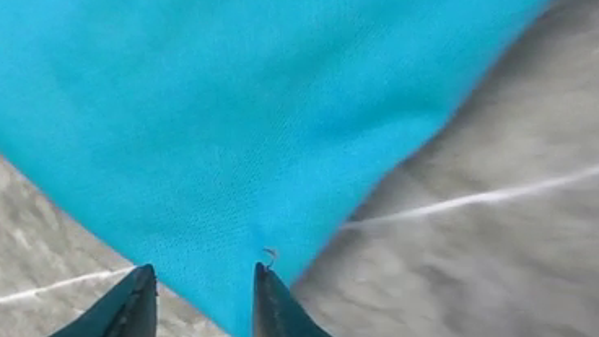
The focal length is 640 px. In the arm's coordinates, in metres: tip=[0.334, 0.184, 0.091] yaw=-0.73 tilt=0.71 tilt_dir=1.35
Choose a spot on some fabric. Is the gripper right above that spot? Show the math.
Fabric: pixel (205, 20)
Where the gripper would land: (282, 215)
Gap right in the image ~ -0.024 m
Gap up in the image ~ 0.059 m
Image right, in the arm's axes = (cos(yaw), sin(yaw)) = (cos(-0.73), sin(-0.73)) = (0.745, -0.667)
Image up, in the arm's axes = (-sin(yaw), cos(yaw)) = (0.667, 0.745)
Move = gap right * image right + gap up * image up = -0.024 * (0.745, -0.667) + 0.059 * (0.667, 0.745) = (0.021, 0.060) m
Goal = tip + move = (0.334, 0.184) + (0.021, 0.060) = (0.355, 0.244) m
Length of the move = sqrt(0.021**2 + 0.060**2) = 0.064 m
Lined up (within 0.02 m)? 0.064 >= 0.02, so no
